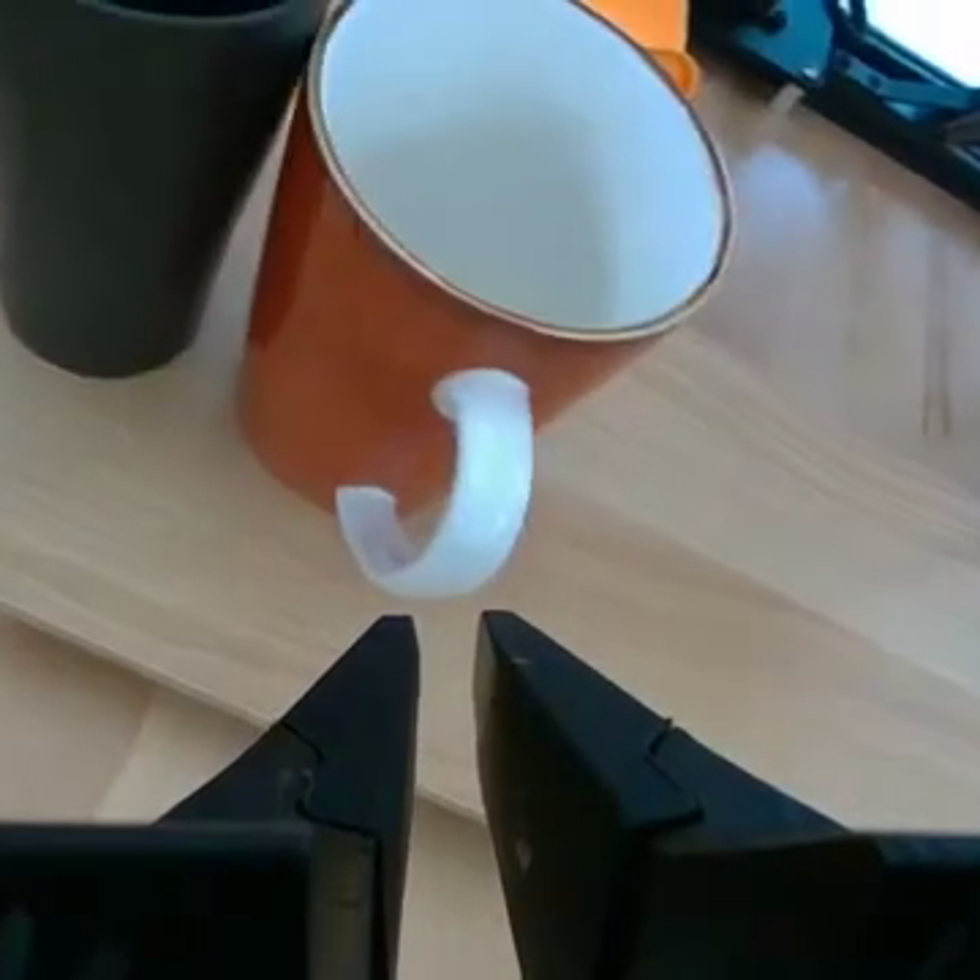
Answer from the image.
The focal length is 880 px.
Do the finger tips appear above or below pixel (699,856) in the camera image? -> above
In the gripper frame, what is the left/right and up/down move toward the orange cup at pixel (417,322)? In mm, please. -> left by 1, up by 30
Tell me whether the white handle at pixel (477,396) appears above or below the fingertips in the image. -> above
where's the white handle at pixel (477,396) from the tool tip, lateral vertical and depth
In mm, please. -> right by 10, up by 17, forward by 67
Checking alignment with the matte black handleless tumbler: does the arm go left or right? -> left
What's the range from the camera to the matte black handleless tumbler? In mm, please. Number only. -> 150
